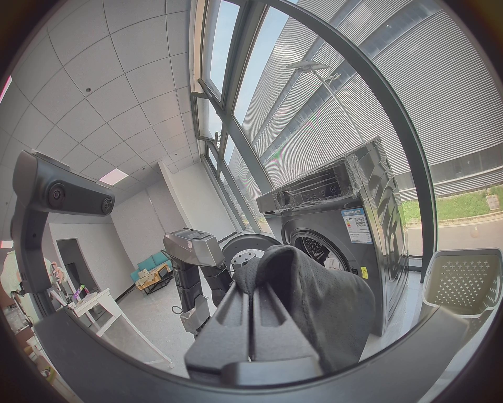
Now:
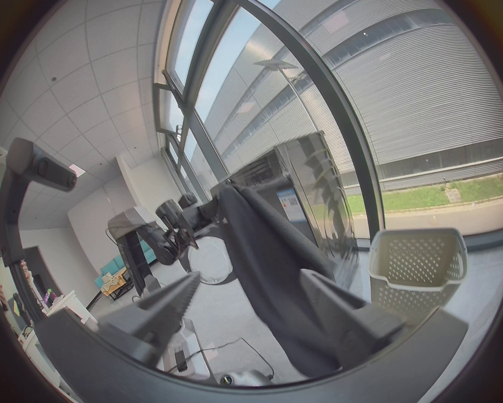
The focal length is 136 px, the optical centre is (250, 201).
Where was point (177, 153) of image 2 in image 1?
[217, 159]
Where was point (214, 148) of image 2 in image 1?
[254, 154]
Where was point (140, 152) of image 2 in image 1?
[181, 158]
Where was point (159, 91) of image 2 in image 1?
[197, 100]
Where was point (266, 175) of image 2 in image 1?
[331, 192]
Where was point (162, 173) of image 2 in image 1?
[202, 178]
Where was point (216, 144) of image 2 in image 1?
[255, 150]
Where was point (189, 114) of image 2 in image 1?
[228, 121]
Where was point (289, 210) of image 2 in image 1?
[353, 231]
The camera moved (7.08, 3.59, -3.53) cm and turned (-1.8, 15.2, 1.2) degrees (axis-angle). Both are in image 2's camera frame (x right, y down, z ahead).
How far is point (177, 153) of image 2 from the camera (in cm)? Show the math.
In image 1: (217, 159)
Lens distortion: too large to triangulate
Estimated depth: about 301.6 cm
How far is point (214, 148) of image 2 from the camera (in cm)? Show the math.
In image 1: (254, 154)
Lens distortion: small
With the camera's turn undone = (254, 154) rotated by (1.8, -15.2, -1.2) degrees = (216, 148)
Shift in x = 216 - 214 = 2 px, too small to triangulate
Estimated depth: about 166.1 cm
